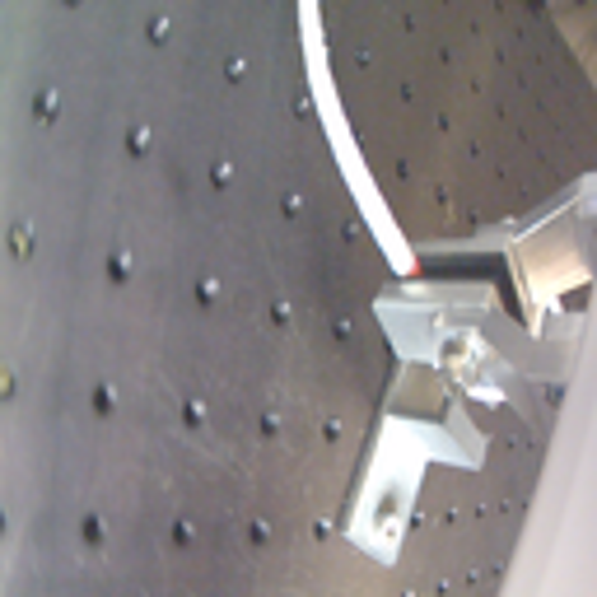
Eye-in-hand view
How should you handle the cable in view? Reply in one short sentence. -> Grip it gently and avoid bending it sharply or yanking it where it meets the metal part.
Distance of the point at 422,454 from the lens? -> approximately 17.6 centimeters
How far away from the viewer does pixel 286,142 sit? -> approximately 14.6 centimeters
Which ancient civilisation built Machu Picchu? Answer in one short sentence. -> Machu Picchu was built by the Inca in the fifteenth century.
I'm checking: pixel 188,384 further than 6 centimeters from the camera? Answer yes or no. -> yes
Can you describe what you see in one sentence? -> A metal surface dotted with a grid of holes has a silvery metal bracket assembly on it, with a white cable running down to it and a pale, blurry shape at the lower right.
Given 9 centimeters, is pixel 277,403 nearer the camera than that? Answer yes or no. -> no
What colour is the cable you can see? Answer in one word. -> White
